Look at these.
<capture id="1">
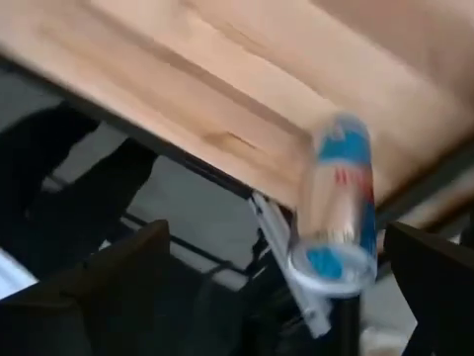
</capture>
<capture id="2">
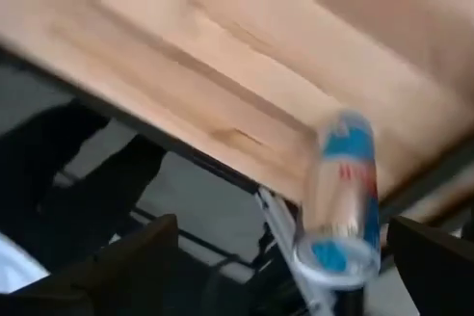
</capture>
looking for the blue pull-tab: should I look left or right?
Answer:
right
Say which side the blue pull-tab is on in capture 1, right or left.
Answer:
right
